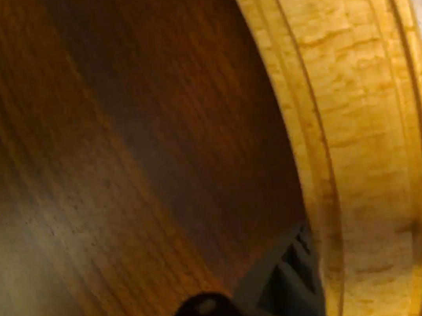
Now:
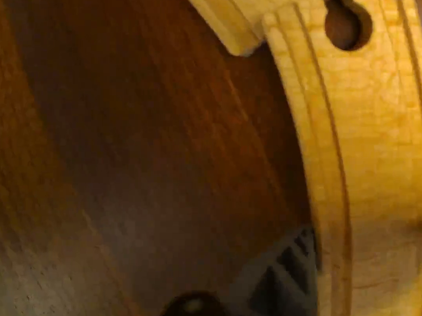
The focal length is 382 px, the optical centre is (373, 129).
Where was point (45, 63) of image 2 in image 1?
out of view
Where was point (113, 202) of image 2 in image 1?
[95, 40]
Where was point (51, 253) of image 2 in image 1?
[35, 107]
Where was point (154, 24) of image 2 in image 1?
out of view
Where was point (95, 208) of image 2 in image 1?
[77, 49]
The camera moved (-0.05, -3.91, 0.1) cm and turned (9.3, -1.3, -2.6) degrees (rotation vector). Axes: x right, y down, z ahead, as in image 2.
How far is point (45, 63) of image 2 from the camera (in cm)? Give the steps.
In image 1: out of view, so can't triangulate
Estimated depth: about 11.4 cm
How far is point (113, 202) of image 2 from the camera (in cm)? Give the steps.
In image 1: (95, 40)
Lens distortion: too large to triangulate
Estimated depth: about 12.1 cm
